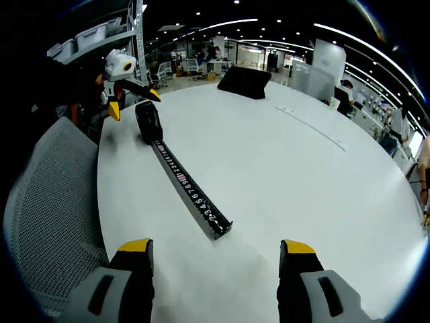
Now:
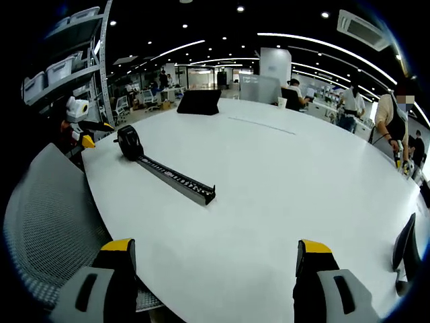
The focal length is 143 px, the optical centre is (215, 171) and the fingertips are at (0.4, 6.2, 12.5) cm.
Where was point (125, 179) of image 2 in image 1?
[136, 167]
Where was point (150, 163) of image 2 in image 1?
[165, 155]
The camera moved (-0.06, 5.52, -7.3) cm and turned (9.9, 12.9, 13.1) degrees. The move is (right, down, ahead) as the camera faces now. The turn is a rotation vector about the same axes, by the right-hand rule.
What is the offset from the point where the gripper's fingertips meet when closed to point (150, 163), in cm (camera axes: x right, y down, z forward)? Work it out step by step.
Match in image 1: (165, 155)
Lens distortion: small
Without the rotation = (165, 155) rotated by (-9.9, -12.9, -13.1) degrees = (125, 196)
Shift in y = 196 − 163 = 33 px
Pixels from centre = 196 − 171 = 25 px
Depth = (focal length × move down − pixels from centre × move ahead) ÷ shift = (143 × 5.52 − 25 × (-7.3)) ÷ 33 = (789.36 − (-182.5)) ÷ 33 = 971.86 ÷ 33 = 29.5 cm
Right of the camera ≈ -14.6 cm
Down from the camera ≈ -1.6 cm
From the fingertips = (right, down, depth) − fingertips = (-14.6, -1.6, 29.5) − (0.4, 6.2, 12.5) = (-15.0, -7.8, 17.0) cm
If I closed now, would that point be between the fingertips? no
